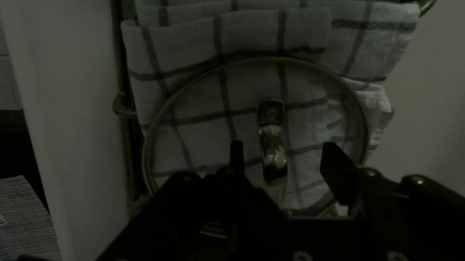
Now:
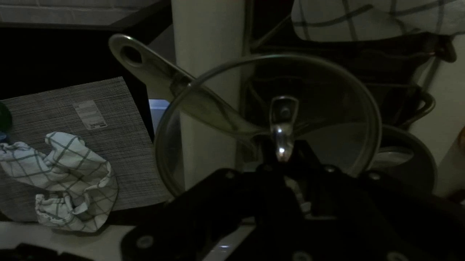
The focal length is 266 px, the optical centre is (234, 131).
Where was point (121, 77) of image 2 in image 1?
[22, 176]
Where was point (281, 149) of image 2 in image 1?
moved
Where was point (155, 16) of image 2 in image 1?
hidden
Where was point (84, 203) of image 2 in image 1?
out of view
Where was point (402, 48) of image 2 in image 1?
hidden
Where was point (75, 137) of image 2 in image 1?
out of view
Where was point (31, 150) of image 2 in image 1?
out of view
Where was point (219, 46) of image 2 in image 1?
[98, 195]
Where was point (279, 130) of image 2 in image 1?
moved
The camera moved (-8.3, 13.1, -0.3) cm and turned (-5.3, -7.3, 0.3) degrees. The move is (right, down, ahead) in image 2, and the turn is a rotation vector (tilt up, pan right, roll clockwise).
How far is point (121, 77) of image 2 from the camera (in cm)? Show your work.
Same point in image 1: (22, 176)
Lens distortion: small
Without the rotation = (22, 176) rotated by (5.3, 7.3, -0.3) degrees = (75, 149)
Shift in y = 149 - 77 = 72 px
Pixels from centre = 149 - 131 = 18 px
Depth = (focal length * move down - pixels from centre * move ahead) / shift = (266 * 13.1 - 18 * (-0.3)) / 72 = (3484.6 - (-5.4)) / 72 = 3490 / 72 = 48.5 cm
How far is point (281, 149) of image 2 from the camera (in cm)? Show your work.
Same point in image 1: it moved, so can't triangulate
Depth by eye ≈ 15.0 cm
